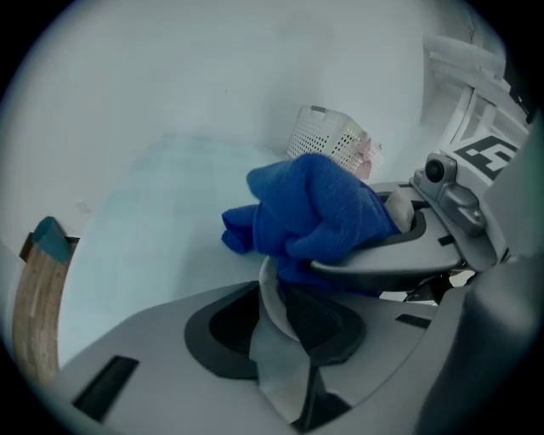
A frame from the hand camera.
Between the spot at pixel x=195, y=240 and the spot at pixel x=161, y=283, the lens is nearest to the spot at pixel x=161, y=283.
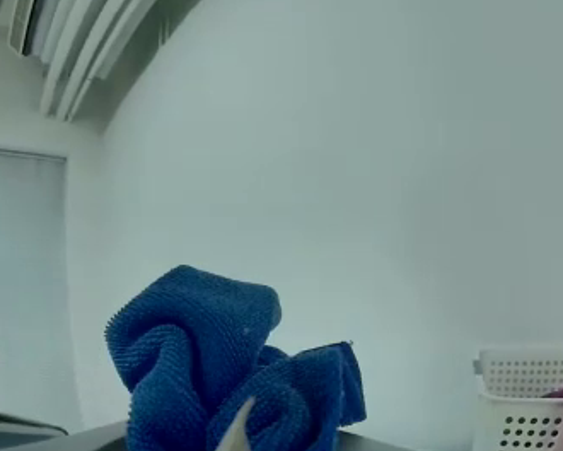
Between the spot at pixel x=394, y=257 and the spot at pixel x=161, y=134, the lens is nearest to the spot at pixel x=394, y=257.
